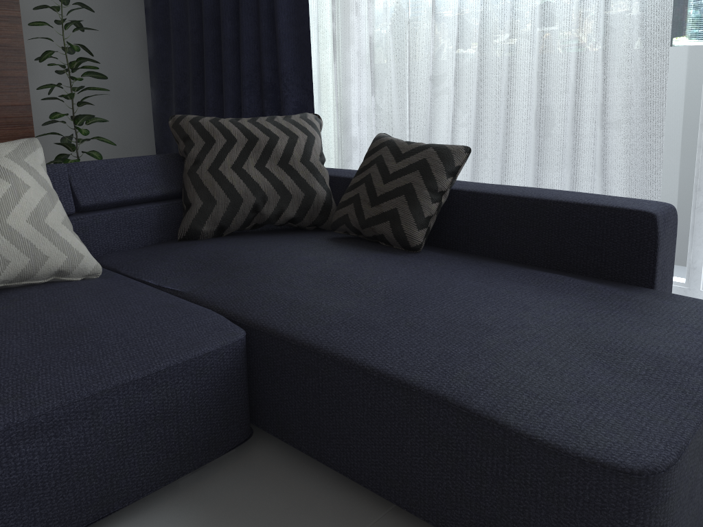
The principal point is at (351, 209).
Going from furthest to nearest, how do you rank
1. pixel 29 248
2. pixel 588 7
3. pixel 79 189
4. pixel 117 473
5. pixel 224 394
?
pixel 588 7
pixel 79 189
pixel 29 248
pixel 224 394
pixel 117 473

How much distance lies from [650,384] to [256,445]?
87 cm

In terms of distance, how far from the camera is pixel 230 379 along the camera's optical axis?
1.32 meters

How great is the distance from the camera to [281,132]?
224 cm

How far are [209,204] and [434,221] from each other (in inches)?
30.5

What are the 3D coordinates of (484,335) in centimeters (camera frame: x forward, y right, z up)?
(124, 27, -26)

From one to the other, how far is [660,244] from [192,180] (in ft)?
4.86

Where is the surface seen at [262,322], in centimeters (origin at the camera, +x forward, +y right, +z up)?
(138, -20, -26)

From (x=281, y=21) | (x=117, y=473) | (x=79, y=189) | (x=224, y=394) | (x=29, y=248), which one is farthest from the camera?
(x=281, y=21)

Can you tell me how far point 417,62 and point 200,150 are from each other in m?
1.14

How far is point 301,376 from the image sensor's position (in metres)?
1.29

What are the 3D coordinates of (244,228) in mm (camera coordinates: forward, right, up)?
(2172, -382, -70)

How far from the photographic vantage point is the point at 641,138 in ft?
7.11

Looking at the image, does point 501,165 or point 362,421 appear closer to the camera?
point 362,421

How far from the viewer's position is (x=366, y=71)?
2996mm

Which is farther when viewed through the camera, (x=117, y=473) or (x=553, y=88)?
(x=553, y=88)

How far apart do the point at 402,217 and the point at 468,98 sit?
100cm

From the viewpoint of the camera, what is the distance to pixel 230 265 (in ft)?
5.74

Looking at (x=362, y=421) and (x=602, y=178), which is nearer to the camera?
(x=362, y=421)

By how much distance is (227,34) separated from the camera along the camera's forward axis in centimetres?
350

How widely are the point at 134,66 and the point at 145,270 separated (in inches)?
108

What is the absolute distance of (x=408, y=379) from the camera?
110 centimetres

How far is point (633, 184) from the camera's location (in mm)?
2219
